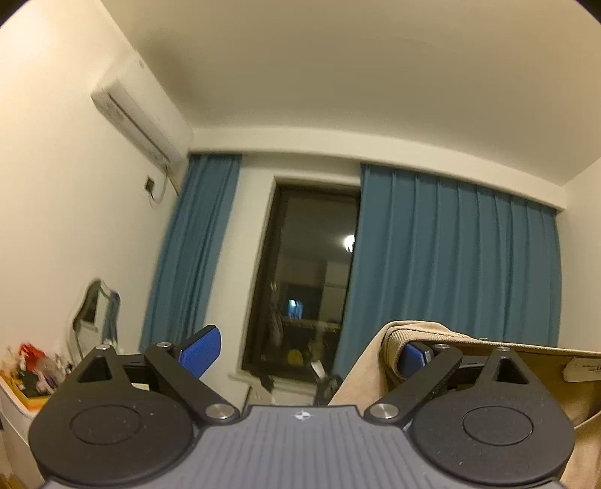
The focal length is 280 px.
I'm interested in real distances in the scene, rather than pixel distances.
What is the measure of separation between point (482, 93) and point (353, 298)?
1448 millimetres

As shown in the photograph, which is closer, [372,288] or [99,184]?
[99,184]

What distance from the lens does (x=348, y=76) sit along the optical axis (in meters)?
1.276

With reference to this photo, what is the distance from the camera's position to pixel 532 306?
4.814 feet

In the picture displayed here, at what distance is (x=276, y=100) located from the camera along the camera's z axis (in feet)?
5.080

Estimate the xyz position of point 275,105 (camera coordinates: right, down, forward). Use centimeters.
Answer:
(-18.1, -100.1, 159.5)

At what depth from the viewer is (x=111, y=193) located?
1313 millimetres

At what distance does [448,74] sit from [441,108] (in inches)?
10.42

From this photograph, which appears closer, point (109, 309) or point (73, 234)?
point (73, 234)

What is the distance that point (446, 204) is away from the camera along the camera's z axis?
171.7 cm

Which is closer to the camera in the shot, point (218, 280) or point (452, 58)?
point (452, 58)

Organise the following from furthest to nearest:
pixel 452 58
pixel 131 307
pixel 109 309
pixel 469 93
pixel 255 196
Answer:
pixel 255 196 → pixel 131 307 → pixel 109 309 → pixel 469 93 → pixel 452 58

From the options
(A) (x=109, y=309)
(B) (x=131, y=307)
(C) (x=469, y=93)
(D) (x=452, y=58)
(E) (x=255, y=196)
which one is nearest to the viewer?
(D) (x=452, y=58)

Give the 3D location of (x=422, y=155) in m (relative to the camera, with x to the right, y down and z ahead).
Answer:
(0.791, -0.707, 1.648)

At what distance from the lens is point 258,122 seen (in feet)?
5.810

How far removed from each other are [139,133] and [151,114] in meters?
0.155

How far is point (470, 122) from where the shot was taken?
4.407ft

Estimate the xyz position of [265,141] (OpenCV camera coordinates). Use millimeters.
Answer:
(-260, -818, 1785)

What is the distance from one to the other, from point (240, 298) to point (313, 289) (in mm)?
503

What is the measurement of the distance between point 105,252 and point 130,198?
37.9 centimetres

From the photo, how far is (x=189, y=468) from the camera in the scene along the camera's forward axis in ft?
0.134

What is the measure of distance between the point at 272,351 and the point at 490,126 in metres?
2.103

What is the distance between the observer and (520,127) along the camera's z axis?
3.932 feet
